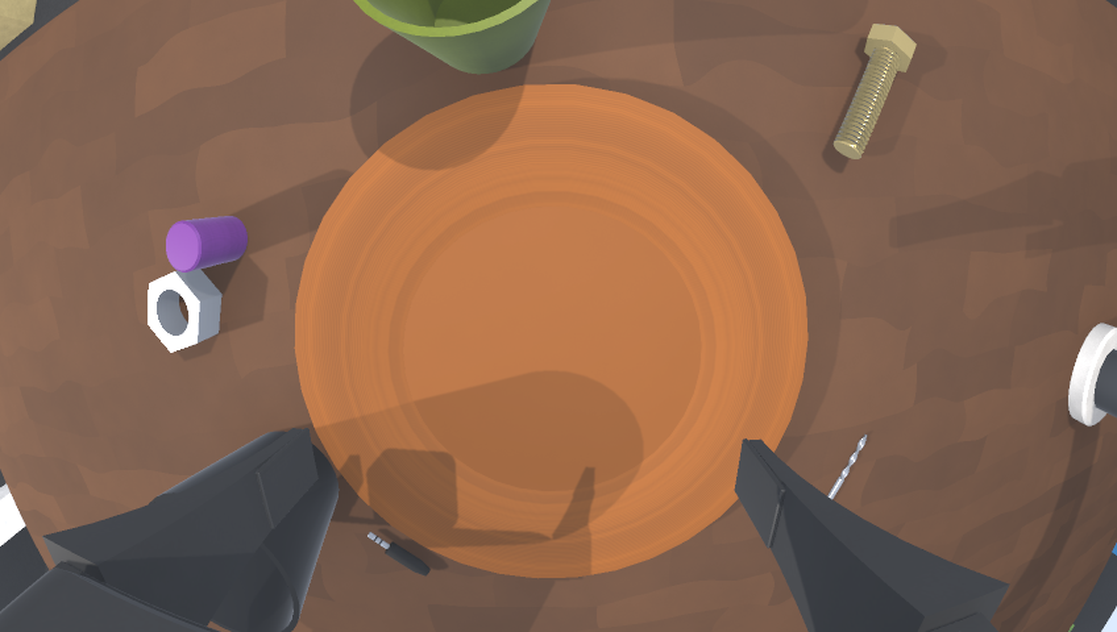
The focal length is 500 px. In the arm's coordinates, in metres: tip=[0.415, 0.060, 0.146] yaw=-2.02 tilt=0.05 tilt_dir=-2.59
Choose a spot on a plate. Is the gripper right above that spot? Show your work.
Plate: pixel (549, 329)
Spot straight below the gripper: (530, 329)
Gap right in the picture ~ 0.009 m
Gap up in the picture ~ 0.000 m
Picture right, in the arm's axes = (cos(yaw), sin(yaw)) = (cos(-2.02), sin(-2.02)) = (-0.434, -0.901)
Picture up, in the arm's axes = (-sin(yaw), cos(yaw)) = (0.901, -0.434)
Move = gap right * picture right + gap up * picture up = 0.009 * (-0.434, -0.901) + 0.000 * (0.901, -0.434) = (-0.004, -0.008) m
Goal = tip + move = (0.415, 0.060) + (-0.004, -0.008) = (0.411, 0.052) m
Length of the move = sqrt((-0.004)**2 + (-0.008)**2) = 0.009 m
Lined up (within 0.02 m)? 0.009 < 0.02, so yes
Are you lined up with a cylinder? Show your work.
Cylinder: pixel (206, 242)
Spot straight below the gripper: (530, 329)
Gap right in the picture ~ -0.143 m
Gap up in the picture ~ 0.048 m
Picture right, in the arm's axes = (cos(yaw), sin(yaw)) = (cos(-2.02), sin(-2.02)) = (-0.434, -0.901)
Picture up, in the arm's axes = (-sin(yaw), cos(yaw)) = (0.901, -0.434)
Move = gap right * picture right + gap up * picture up = -0.143 * (-0.434, -0.901) + 0.048 * (0.901, -0.434) = (0.105, 0.108) m
Goal = tip + move = (0.415, 0.060) + (0.105, 0.108) = (0.520, 0.168) m
Length of the move = sqrt(0.105**2 + 0.108**2) = 0.151 m
Lined up (within 0.02 m)? 0.151 >= 0.02, so no
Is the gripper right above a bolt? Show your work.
Bolt: pixel (873, 86)
Spot straight below the gripper: (530, 329)
Gap right in the picture ~ 0.165 m
Gap up in the picture ~ 0.124 m
Picture right, in the arm's axes = (cos(yaw), sin(yaw)) = (cos(-2.02), sin(-2.02)) = (-0.434, -0.901)
Picture up, in the arm's axes = (-sin(yaw), cos(yaw)) = (0.901, -0.434)
Move = gap right * picture right + gap up * picture up = 0.165 * (-0.434, -0.901) + 0.124 * (0.901, -0.434) = (0.040, -0.202) m
Goal = tip + move = (0.415, 0.060) + (0.040, -0.202) = (0.455, -0.142) m
Length of the move = sqrt(0.040**2 + (-0.202)**2) = 0.206 m
Lined up (within 0.02 m)? 0.206 >= 0.02, so no
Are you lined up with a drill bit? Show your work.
Drill bit: pixel (847, 469)
Spot straight below the gripper: (530, 329)
Gap right in the picture ~ 0.187 m
Gap up in the picture ~ -0.089 m
Picture right, in the arm's axes = (cos(yaw), sin(yaw)) = (cos(-2.02), sin(-2.02)) = (-0.434, -0.901)
Picture up, in the arm's axes = (-sin(yaw), cos(yaw)) = (0.901, -0.434)
Move = gap right * picture right + gap up * picture up = 0.187 * (-0.434, -0.901) + (-0.089) * (0.901, -0.434) = (-0.161, -0.130) m
Goal = tip + move = (0.415, 0.060) + (-0.161, -0.130) = (0.254, -0.070) m
Length of the move = sqrt((-0.161)**2 + (-0.130)**2) = 0.207 m
Lined up (within 0.02 m)? 0.207 >= 0.02, so no
